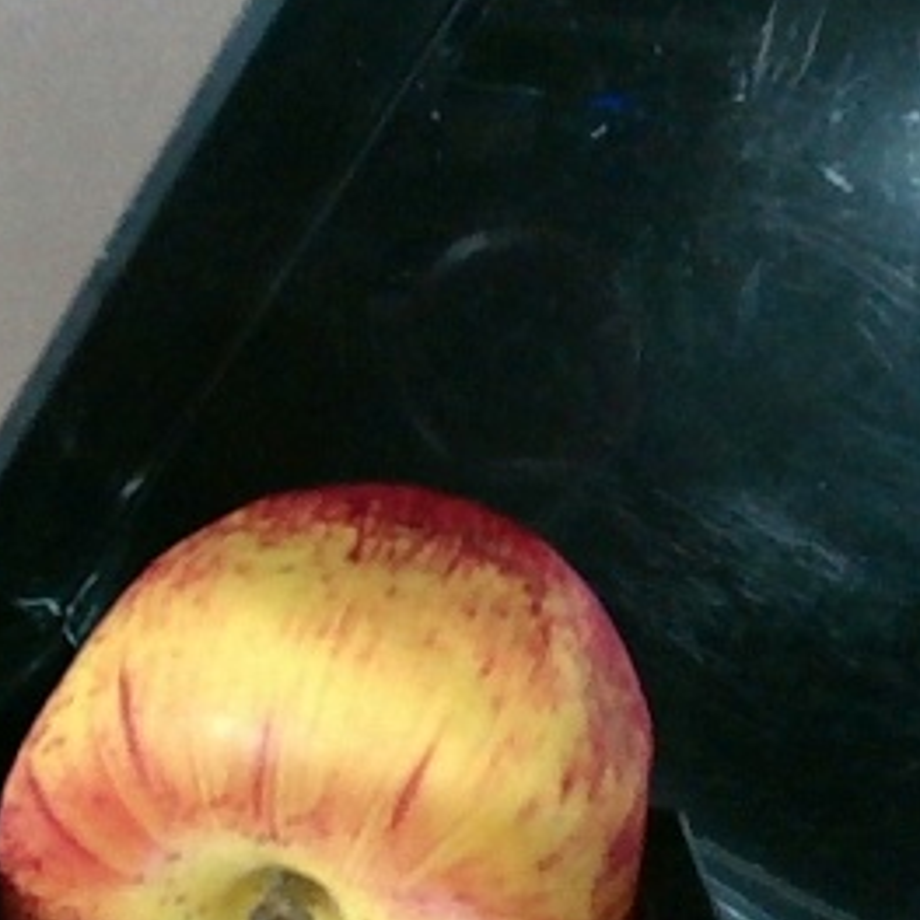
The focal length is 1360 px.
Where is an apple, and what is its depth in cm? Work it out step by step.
Position in the image: (320, 851)
Opposite edges: (1, 806), (635, 897)
Span in the image = √((635 - 1)² + (897 - 806)²) = 640 px
Real span ≈ 6.3 cm
Depth = focal length × real span / span in the image = 1360 × 6.3 / 640 = 13.4 cm
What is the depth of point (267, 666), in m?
0.126
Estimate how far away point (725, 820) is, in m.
0.284
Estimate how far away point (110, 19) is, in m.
0.264
